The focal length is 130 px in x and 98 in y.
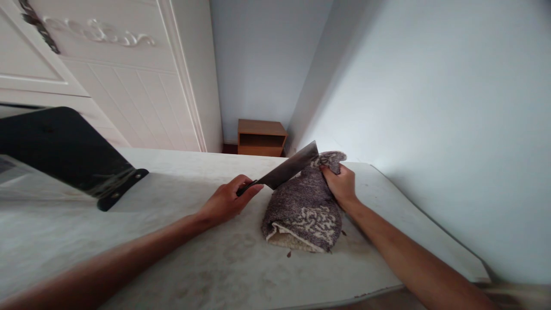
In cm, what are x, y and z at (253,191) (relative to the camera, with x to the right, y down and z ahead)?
(-3.8, 9.1, 25.7)

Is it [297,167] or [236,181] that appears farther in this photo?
[297,167]

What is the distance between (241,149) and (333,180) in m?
1.20

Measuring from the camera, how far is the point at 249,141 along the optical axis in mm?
1346

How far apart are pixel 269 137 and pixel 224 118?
615mm

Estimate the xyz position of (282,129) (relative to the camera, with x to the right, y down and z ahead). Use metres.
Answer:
(0.096, -0.379, 1.445)

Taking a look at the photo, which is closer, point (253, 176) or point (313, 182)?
point (313, 182)

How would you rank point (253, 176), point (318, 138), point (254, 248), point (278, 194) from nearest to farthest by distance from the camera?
point (254, 248) < point (278, 194) < point (253, 176) < point (318, 138)

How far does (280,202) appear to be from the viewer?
279 millimetres

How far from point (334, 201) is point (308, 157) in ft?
0.49

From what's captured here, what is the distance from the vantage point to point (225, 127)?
1586 millimetres

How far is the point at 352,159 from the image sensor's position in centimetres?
63.4

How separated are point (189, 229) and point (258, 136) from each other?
3.872 ft

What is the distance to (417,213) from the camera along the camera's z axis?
0.35 metres

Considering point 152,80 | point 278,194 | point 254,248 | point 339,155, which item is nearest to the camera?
point 254,248

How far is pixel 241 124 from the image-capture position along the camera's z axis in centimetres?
140.2

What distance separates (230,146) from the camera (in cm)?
177.2

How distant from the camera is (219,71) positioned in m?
1.14

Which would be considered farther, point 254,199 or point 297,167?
point 297,167

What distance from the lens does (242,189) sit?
27.4 centimetres

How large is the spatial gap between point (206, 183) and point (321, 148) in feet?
2.51

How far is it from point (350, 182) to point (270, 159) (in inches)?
9.36

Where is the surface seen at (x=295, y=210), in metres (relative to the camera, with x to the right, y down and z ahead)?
(0.042, 0.139, 0.257)
